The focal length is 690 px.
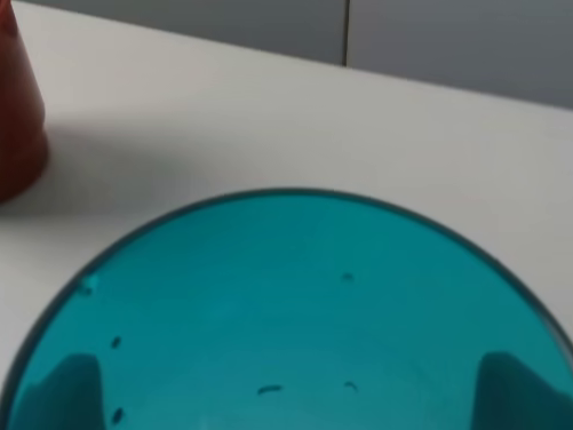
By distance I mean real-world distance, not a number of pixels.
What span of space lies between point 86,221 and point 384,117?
159 mm

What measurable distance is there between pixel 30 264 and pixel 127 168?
0.224 ft

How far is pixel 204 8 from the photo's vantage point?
0.568 meters

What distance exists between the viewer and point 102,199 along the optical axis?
1.054ft

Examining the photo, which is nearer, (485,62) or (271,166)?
(271,166)

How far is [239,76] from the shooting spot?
1.263ft

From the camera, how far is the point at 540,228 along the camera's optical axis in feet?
1.012

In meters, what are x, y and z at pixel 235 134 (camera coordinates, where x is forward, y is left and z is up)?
(0.353, 0.026, 0.042)

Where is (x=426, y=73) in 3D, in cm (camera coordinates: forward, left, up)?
(53.1, -10.6, 10.8)

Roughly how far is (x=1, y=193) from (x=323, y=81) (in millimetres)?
177

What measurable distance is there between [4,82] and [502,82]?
1.192ft

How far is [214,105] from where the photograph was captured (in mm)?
368

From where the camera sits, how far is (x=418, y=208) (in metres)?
0.317

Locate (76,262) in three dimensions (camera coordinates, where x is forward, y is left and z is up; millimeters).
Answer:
(296, 91, -21)

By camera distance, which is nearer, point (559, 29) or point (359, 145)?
point (359, 145)

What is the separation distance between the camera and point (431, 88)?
1.226 ft

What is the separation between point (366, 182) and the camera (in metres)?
0.328

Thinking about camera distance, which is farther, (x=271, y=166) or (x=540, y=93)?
(x=540, y=93)

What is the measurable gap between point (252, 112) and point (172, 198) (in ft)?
0.236

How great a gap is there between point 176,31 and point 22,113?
0.319m

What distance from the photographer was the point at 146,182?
1.080ft
